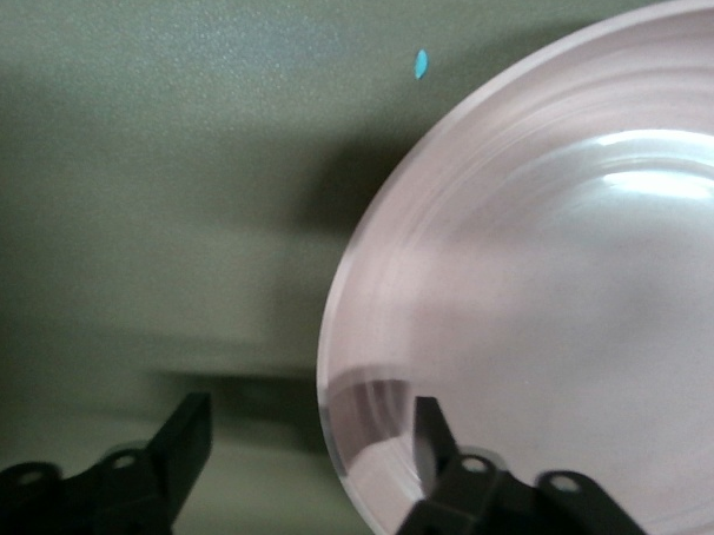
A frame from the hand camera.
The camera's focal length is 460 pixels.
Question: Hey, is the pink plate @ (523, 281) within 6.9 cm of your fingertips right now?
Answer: No

